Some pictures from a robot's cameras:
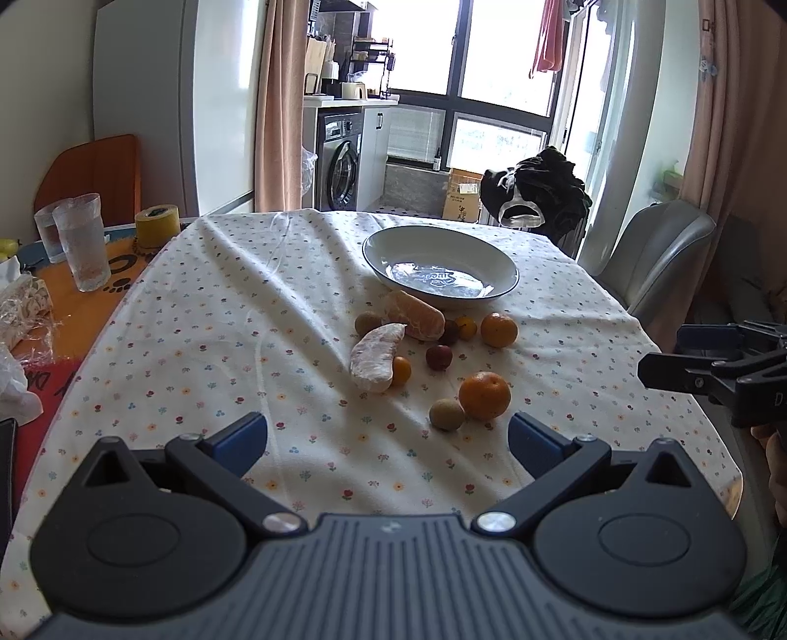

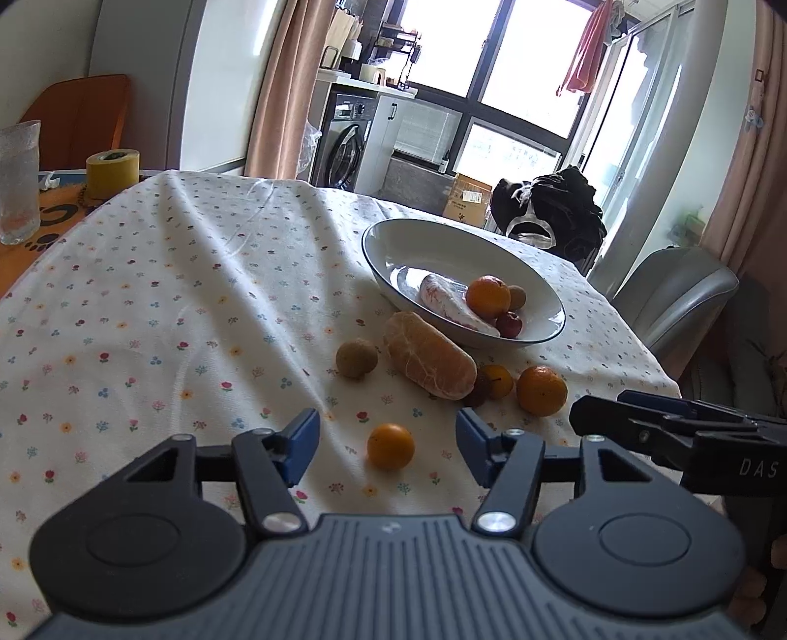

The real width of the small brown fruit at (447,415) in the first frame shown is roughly 1.2 inches.
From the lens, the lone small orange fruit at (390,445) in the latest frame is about 7.2 inches away.
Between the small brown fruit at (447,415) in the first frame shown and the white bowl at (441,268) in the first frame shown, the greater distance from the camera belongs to the white bowl.
